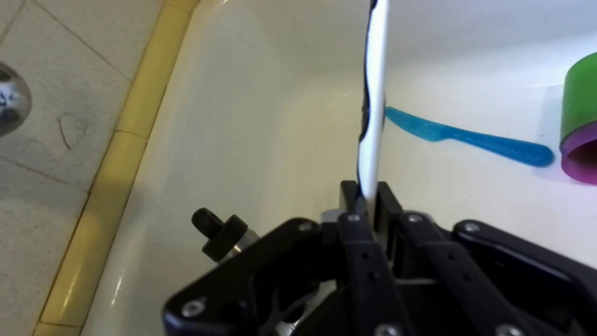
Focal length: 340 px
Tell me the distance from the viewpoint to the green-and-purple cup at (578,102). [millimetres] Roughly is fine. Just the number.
291
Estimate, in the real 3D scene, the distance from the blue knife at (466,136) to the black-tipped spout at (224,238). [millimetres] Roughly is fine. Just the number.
274
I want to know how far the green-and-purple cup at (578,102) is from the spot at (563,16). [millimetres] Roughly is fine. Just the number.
103
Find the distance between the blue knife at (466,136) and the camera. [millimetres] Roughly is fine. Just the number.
365
